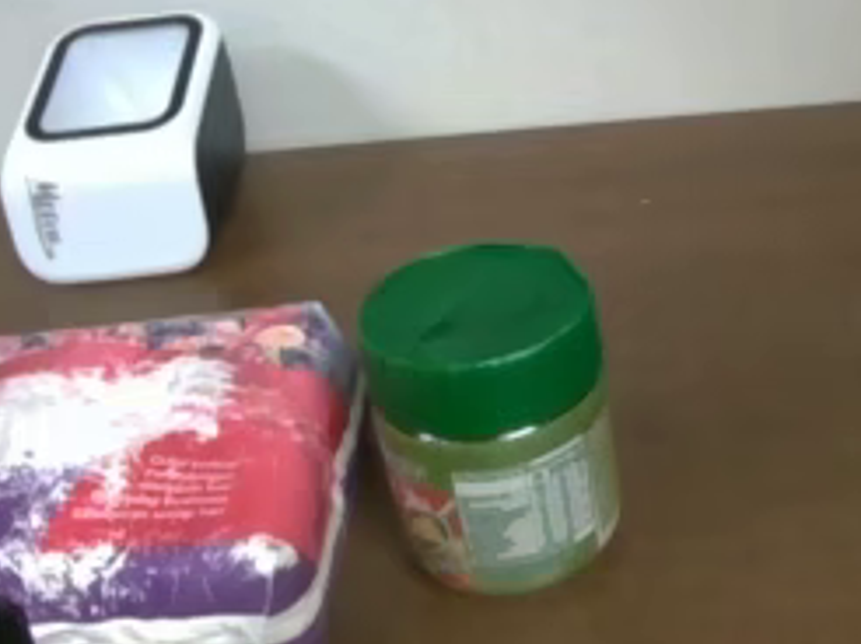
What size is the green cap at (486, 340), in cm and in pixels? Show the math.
Real span ≈ 6.1 cm
Edges: (369, 364), (596, 319)
Span in pixels = √((596 − 369)² + (364 − 319)²) = 231 px
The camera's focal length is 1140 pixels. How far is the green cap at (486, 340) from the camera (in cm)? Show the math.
Distance = focal length × real span ÷ span in pixels = 1140 × 6.1 ÷ 231 = 30.1 cm
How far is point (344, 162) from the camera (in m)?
0.619
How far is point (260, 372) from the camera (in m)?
0.344
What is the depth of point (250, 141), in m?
0.643
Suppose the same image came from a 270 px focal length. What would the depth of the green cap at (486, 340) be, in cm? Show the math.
Distance = focal length × real span ÷ span in pixels = 270 × 6.1 ÷ 231 = 7.1 cm
